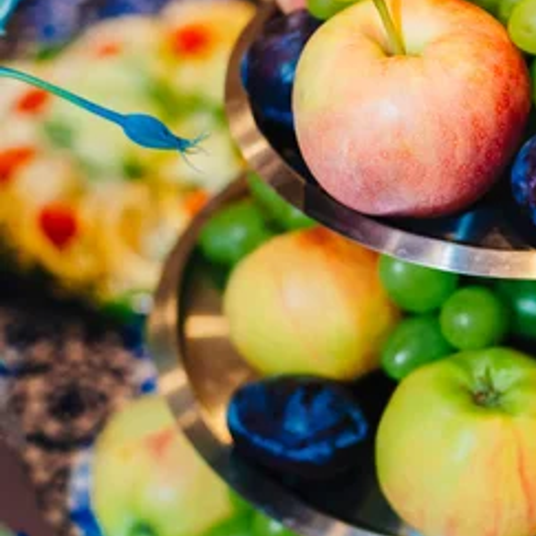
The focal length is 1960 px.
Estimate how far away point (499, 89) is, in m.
0.604
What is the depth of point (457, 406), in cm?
63.2
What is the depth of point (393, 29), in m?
0.607
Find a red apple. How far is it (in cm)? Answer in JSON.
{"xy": [411, 104], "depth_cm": 59.2}
